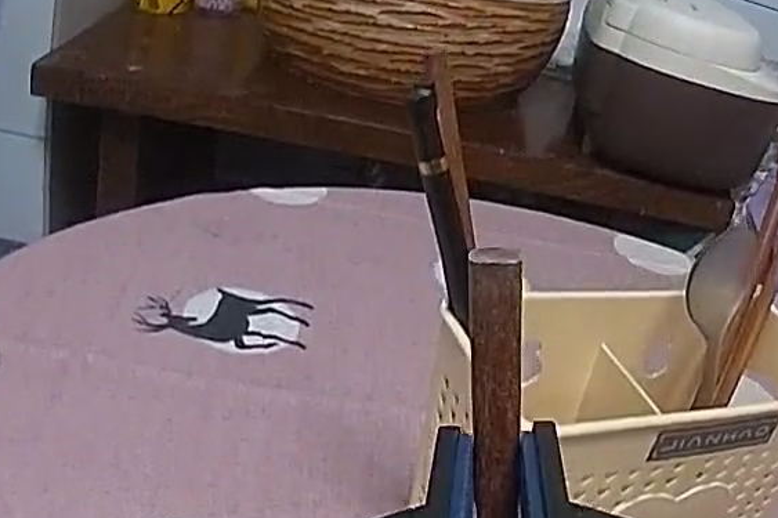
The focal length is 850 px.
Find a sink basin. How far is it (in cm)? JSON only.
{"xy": [411, 11], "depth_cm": 84.5}
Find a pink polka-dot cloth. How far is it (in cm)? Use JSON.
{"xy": [80, 413], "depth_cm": 38.5}
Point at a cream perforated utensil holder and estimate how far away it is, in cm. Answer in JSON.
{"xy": [715, 468], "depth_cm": 27.0}
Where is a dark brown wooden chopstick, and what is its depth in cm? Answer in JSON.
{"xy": [496, 357], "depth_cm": 11.4}
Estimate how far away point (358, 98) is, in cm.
91.1
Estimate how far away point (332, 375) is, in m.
0.475
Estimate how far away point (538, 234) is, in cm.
71.7
